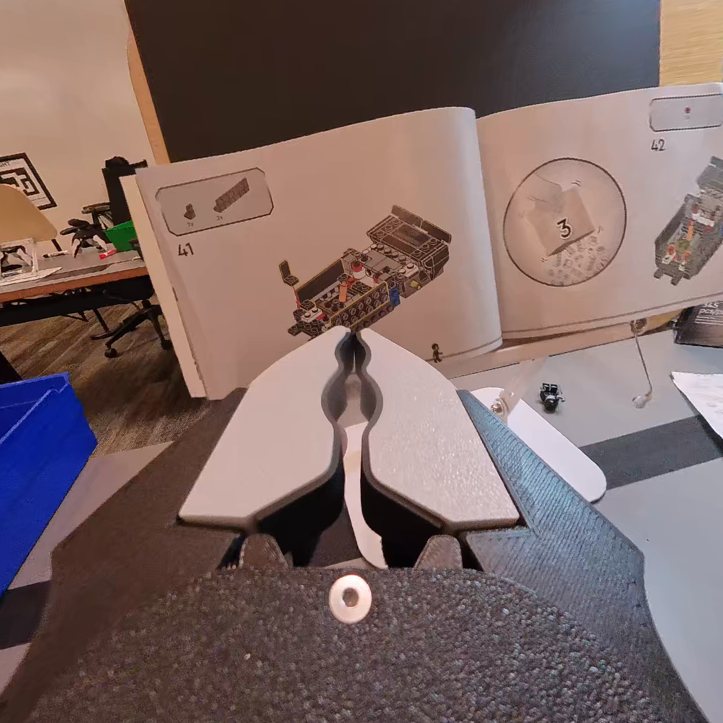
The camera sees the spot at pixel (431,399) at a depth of 9.2 cm.
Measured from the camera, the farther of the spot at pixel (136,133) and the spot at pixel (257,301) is the spot at pixel (136,133).
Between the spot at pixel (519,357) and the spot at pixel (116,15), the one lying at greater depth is the spot at pixel (116,15).
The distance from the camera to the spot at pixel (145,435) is 155.5 cm.
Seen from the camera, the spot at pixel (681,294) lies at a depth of 22.1 cm.
